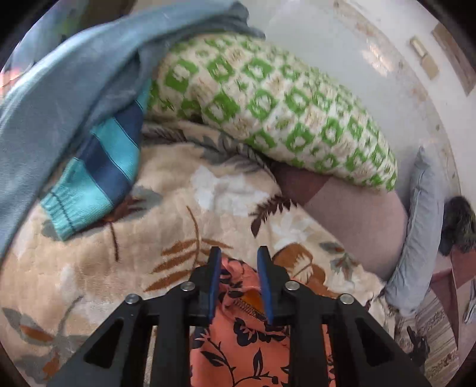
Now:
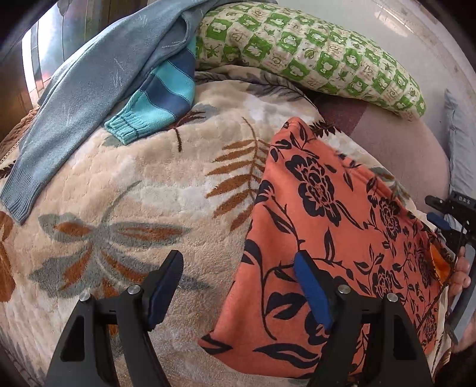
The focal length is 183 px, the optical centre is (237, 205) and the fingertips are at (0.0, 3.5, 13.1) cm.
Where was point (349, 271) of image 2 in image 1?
[275, 377]
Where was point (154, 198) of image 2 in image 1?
[100, 315]
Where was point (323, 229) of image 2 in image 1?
[253, 352]
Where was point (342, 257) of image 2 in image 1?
[269, 367]
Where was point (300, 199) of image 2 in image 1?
[234, 335]
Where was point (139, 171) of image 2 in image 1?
[80, 285]
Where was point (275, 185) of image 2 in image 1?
[211, 327]
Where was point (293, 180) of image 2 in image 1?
[229, 320]
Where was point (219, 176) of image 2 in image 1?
[157, 292]
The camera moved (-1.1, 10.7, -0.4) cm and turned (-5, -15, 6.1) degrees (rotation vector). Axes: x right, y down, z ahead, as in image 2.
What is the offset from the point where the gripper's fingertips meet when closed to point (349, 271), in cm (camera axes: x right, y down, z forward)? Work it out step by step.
Same point in image 1: (275, 377)
Lens distortion: too large to triangulate
Depth by eye ≈ 13.7 cm
Right of the camera ≈ 10.3 cm
Down from the camera ≈ 6.0 cm
From the fingertips = (right, down, depth) − fingertips = (10.3, 6.0, 13.7) − (0.0, 3.5, 13.1) = (10.3, 2.5, 0.6) cm
Between the fingers? no
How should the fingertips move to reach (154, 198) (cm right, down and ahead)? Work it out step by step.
Same point in image 1: (100, 315)
Lens distortion: too large to triangulate
Depth by eye ≈ 14.5 cm
Right of the camera ≈ -7.1 cm
Down from the camera ≈ -0.6 cm
From the fingertips = (right, down, depth) − fingertips = (-7.1, -0.6, 14.5) − (0.0, 3.5, 13.1) = (-7.1, -4.1, 1.4) cm
Between the fingers? no
